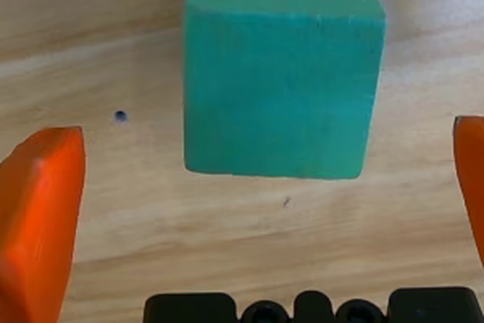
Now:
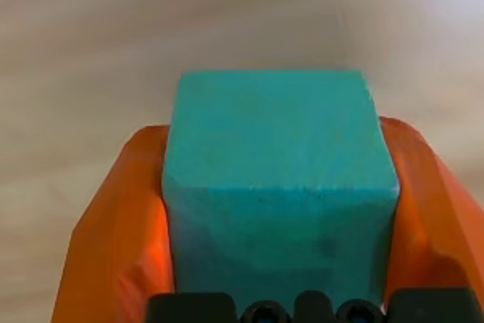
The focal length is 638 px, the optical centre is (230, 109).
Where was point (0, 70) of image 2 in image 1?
hidden
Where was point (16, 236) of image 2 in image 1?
[234, 255]
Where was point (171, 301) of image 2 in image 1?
on the gripper
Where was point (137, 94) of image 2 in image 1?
[418, 121]
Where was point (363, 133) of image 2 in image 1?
moved
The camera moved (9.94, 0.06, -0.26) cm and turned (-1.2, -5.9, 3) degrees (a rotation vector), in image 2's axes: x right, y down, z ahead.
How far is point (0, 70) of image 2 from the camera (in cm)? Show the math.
Match in image 1: hidden, so can't triangulate
Depth: about 17.9 cm
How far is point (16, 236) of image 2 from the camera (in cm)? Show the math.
Match in image 1: (234, 255)
Lens distortion: small
Without the rotation = (234, 255) rotated by (1.2, 5.9, -3) degrees = (307, 240)
Shift in x = 307 - 16 = 291 px
Pixels from centre = 307 - 230 = 77 px
Depth = (focal length * move right - pixels from centre * move ahead) / shift = (638 * 9.94 - 77 * (-0.26)) / 291 = (6341.72 - (-20.02)) / 291 = 6361.74 / 291 = 21.9 cm
